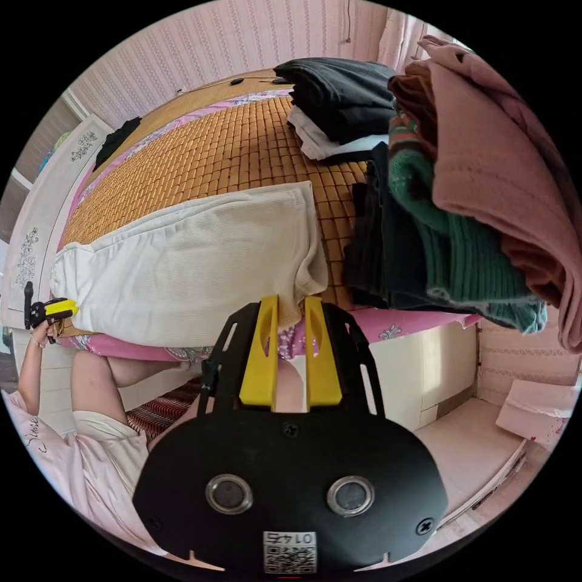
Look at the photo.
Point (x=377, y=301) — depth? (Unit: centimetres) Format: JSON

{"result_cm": 21.0}

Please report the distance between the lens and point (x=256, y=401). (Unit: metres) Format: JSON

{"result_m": 0.058}

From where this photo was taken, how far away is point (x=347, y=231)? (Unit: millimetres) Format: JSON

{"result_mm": 247}

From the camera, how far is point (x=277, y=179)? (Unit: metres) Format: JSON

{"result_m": 0.270}

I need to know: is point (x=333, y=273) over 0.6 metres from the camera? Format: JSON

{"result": false}

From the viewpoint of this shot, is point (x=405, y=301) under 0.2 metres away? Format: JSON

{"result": true}

